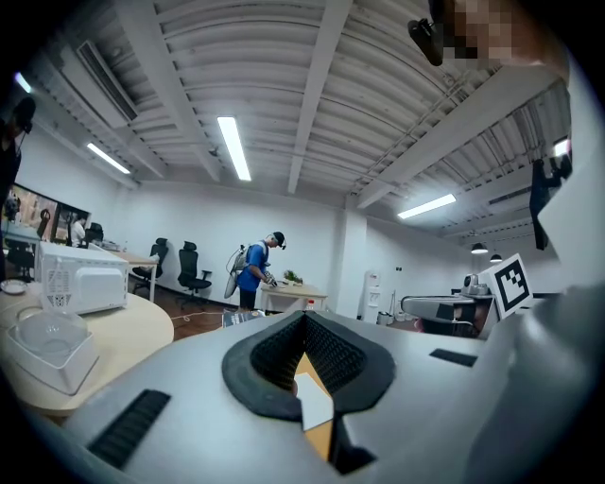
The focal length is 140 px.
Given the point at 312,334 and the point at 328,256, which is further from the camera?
the point at 328,256

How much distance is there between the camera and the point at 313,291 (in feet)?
7.548

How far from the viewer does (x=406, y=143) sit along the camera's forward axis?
1568 millimetres

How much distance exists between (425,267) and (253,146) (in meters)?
5.573

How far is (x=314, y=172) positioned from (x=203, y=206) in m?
2.551

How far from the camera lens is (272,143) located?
2098 mm

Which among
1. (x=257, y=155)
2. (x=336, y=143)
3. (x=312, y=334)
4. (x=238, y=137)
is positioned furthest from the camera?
(x=257, y=155)

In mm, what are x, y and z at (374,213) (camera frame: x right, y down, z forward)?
(1879, -736, 3471)

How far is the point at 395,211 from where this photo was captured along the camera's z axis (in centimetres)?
362.7

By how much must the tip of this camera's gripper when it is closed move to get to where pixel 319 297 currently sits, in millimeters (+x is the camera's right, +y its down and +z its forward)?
(233, 796, 1951)

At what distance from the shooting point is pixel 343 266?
2979 millimetres

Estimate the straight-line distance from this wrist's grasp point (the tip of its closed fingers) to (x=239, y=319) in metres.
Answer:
0.826

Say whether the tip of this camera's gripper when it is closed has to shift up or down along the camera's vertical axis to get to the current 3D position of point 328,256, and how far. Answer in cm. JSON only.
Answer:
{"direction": "down", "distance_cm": 29.9}

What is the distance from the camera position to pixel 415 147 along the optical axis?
1487 millimetres

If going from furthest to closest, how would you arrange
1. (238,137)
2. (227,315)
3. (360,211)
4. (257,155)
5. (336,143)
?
(360,211) → (257,155) → (336,143) → (238,137) → (227,315)

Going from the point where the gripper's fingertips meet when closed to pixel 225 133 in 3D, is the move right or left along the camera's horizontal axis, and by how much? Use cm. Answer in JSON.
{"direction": "left", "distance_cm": 86.4}

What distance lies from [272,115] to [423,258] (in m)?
5.225

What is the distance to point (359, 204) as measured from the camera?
10.307 feet

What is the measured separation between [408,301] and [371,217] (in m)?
3.728

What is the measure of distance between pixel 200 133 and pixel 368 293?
449.0cm

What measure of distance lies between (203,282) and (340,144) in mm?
3473

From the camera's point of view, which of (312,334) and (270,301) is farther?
(270,301)

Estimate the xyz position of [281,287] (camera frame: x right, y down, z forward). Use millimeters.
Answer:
(-355, 761, 2241)

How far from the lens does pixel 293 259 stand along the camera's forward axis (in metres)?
3.039

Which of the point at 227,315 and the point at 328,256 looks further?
the point at 328,256

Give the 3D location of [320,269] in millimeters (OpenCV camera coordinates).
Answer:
(398, 642, 3125)

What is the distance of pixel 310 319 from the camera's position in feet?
0.329
